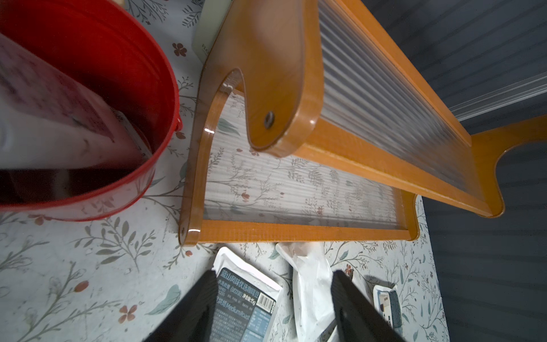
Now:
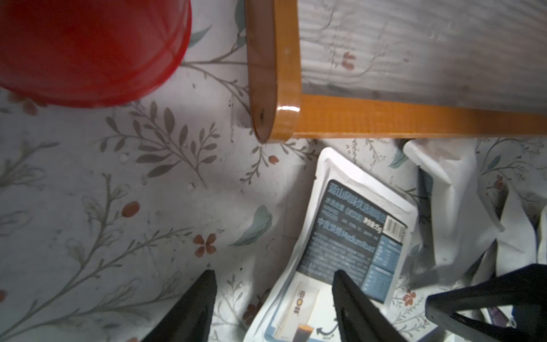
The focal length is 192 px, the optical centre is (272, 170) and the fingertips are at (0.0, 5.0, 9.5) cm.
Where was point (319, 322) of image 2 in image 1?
out of view
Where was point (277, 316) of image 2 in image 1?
out of view
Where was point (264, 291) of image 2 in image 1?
out of view
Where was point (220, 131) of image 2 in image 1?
[156, 235]
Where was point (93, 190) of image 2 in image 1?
[60, 272]
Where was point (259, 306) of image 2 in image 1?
out of view
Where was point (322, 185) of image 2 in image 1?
[217, 271]
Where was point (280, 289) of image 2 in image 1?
out of view
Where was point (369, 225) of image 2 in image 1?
[246, 299]
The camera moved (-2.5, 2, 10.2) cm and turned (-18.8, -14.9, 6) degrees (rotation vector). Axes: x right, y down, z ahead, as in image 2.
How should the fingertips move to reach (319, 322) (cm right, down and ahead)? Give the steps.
Same point in image 1: out of view, so can't triangulate
Estimated depth ≈ 11.9 cm
Right of the camera ≈ 2.9 cm
Down from the camera ≈ 8.8 cm
Offset = (right, down, depth) − fingertips = (2.9, 8.8, 11.9) − (0.0, 5.0, 9.5) = (2.9, 3.8, 2.4) cm
Between the fingers? no
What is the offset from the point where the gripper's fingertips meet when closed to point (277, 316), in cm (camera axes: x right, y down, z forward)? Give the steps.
Same point in image 1: out of view, so can't triangulate
Estimated depth ≈ 10.9 cm
Right of the camera ≈ 0.3 cm
Down from the camera ≈ 7.8 cm
Offset = (right, down, depth) − fingertips = (0.3, 7.8, 10.9) − (0.0, 5.0, 9.5) = (0.3, 2.8, 1.4) cm
Between the fingers? no
